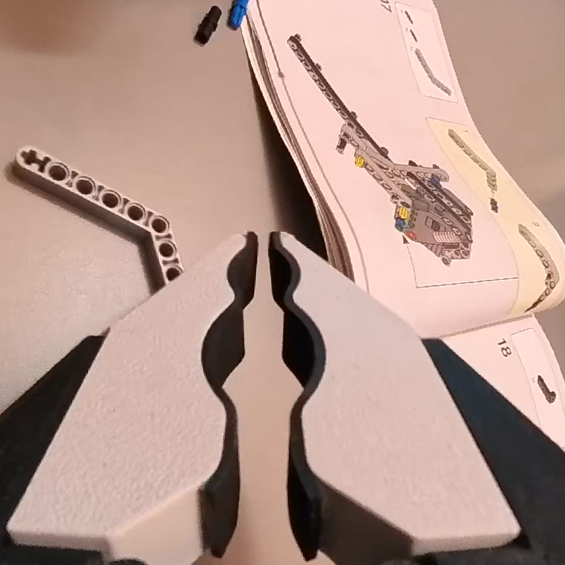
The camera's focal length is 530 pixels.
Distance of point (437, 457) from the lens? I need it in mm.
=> around 74 mm
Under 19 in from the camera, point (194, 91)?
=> yes
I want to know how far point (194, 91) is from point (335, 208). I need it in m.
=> around 0.068 m
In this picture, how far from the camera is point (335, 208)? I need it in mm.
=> around 182 mm
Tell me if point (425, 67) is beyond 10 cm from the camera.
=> yes
